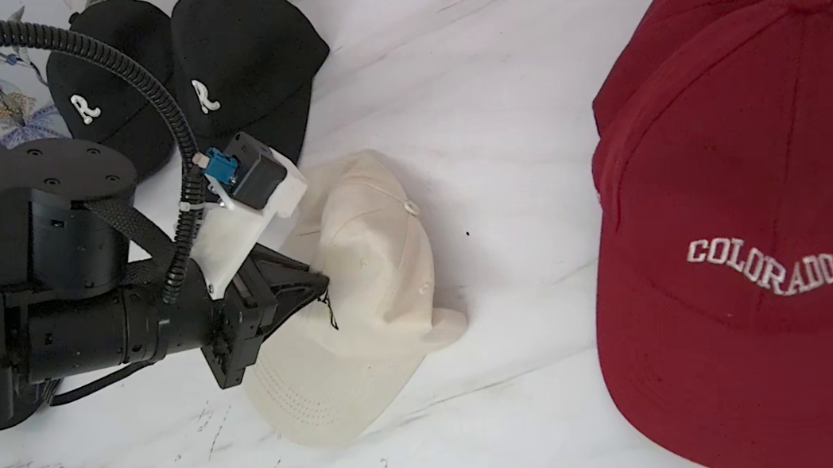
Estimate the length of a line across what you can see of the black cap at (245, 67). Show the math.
Physical size ≈ 13.6 cm
Edge pixels: (173, 60), (313, 75)
Size in pixels = sqrt((313 - 173)^2 + (75 - 60)^2) = 141 px
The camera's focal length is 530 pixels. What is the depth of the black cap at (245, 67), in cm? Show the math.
Distance from the camera = focal length * physical size / size in pixels = 530 * 13.6 / 141 = 51.1 cm
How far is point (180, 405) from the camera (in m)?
0.522
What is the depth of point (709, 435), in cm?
30.4
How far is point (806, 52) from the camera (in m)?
0.226
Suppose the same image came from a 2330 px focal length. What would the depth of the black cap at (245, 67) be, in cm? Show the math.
Distance from the camera = focal length * physical size / size in pixels = 2330 * 13.6 / 141 = 224.7 cm
